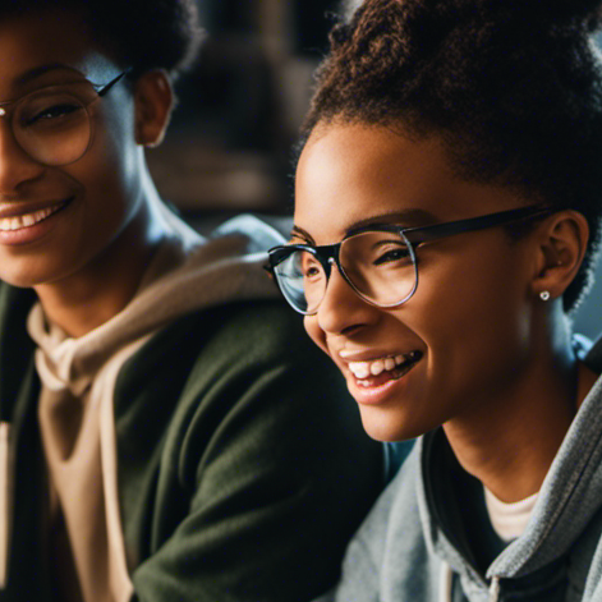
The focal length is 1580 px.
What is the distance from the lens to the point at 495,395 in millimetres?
1290

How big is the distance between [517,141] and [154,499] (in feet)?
1.91

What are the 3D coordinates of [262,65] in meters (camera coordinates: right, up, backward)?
(-0.12, 0.72, -4.97)

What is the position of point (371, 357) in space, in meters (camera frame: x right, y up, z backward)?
(0.06, -0.05, -1.27)

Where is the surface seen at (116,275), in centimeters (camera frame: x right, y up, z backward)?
(-20, 3, -174)

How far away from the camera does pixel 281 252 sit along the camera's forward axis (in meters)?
1.30

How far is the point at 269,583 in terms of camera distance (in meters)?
1.52

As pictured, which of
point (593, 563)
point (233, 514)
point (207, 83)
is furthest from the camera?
point (207, 83)

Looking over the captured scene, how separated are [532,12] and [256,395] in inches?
19.2

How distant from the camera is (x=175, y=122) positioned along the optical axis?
194 inches

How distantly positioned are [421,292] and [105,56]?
2.01ft

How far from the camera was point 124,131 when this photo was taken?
5.60ft

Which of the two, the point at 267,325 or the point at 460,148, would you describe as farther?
the point at 267,325

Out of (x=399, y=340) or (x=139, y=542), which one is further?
(x=139, y=542)

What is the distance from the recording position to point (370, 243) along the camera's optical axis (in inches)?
49.3

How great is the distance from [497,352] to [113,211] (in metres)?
0.57

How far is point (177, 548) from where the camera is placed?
1.54m

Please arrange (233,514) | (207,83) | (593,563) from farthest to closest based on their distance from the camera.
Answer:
1. (207,83)
2. (233,514)
3. (593,563)

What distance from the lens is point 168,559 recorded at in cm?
155

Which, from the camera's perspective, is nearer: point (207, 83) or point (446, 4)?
point (446, 4)

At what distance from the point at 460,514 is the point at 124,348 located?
1.61 feet

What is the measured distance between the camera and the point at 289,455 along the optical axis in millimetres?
1564

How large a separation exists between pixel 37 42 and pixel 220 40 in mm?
3399
